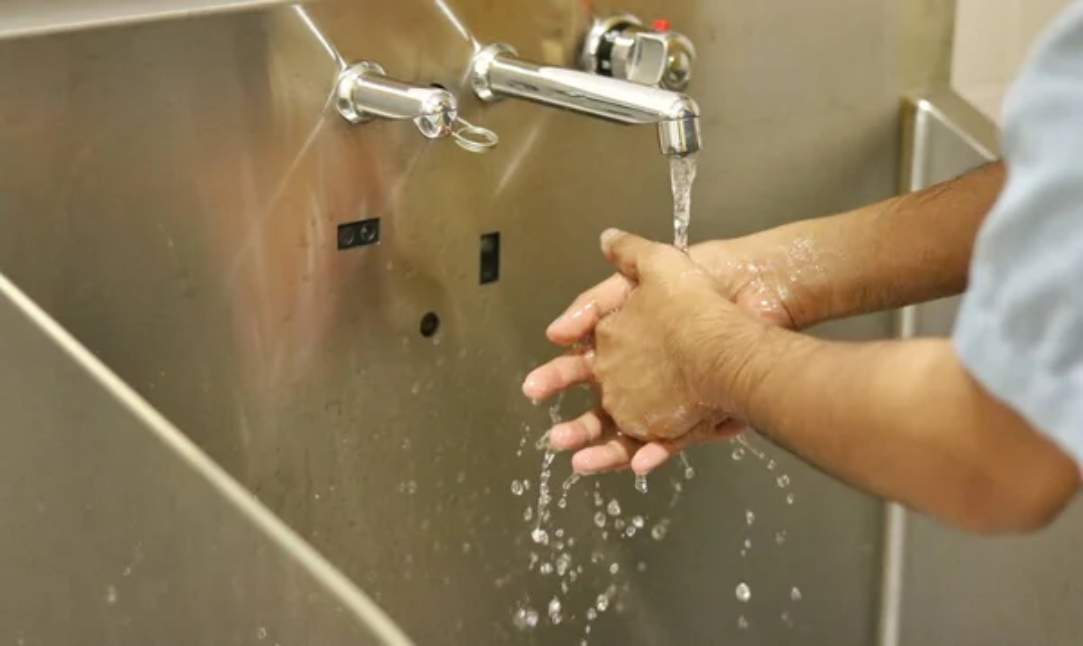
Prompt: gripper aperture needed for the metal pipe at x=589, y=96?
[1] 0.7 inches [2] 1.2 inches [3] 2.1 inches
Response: 2

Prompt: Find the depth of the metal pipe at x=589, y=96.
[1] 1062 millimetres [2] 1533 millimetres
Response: 2

